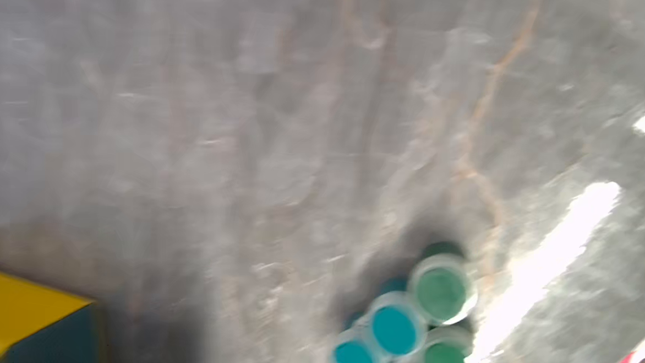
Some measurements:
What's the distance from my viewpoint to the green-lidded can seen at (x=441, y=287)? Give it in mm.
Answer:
192 millimetres
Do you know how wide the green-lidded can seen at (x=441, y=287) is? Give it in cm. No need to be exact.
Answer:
3 centimetres
